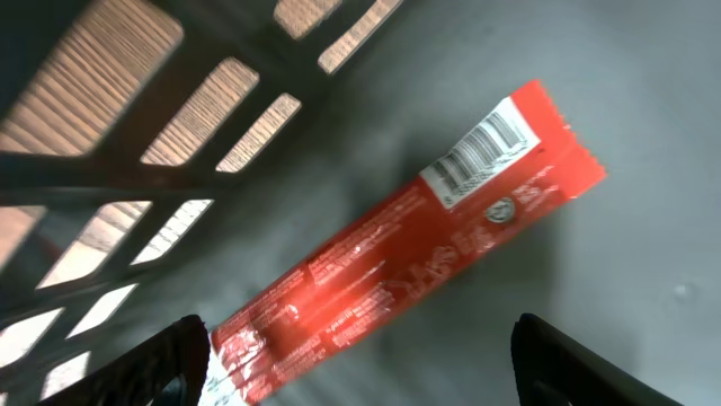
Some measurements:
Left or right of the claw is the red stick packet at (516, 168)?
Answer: Right
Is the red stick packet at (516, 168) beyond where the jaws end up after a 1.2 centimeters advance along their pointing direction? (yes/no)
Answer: Yes
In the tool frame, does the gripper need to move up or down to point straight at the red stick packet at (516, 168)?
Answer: Up
